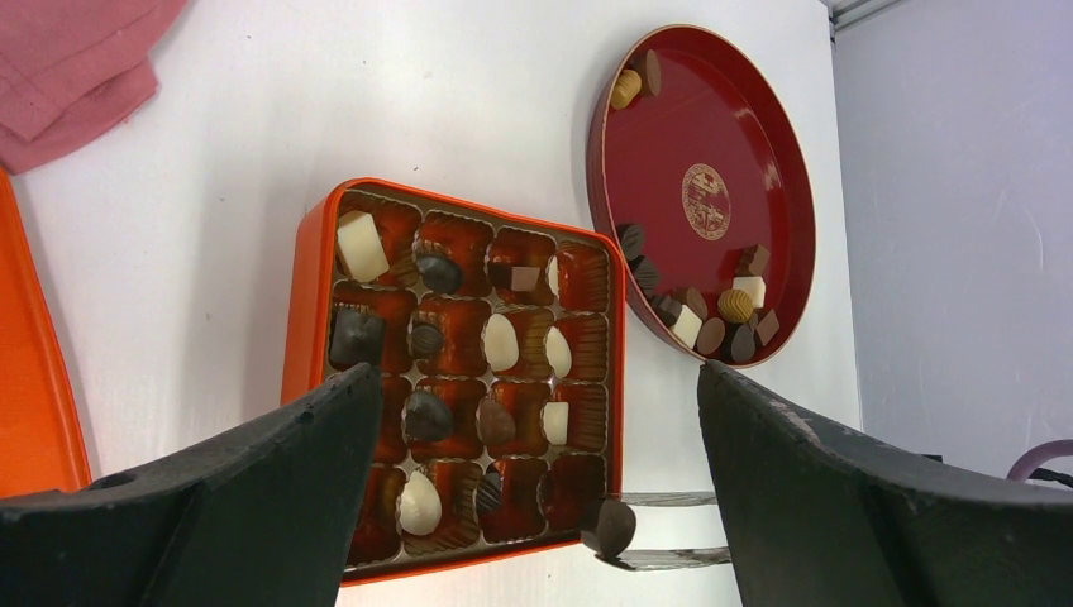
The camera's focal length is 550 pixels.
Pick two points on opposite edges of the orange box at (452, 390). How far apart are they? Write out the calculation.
Actual size ≈ 18.3 cm
Opposite edges: (448, 567), (458, 200)
Size in the image = √((458 − 448)² + (567 − 200)²) = 367 px
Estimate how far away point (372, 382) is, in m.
0.139
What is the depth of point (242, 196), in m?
0.272
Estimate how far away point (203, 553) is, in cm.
7.0
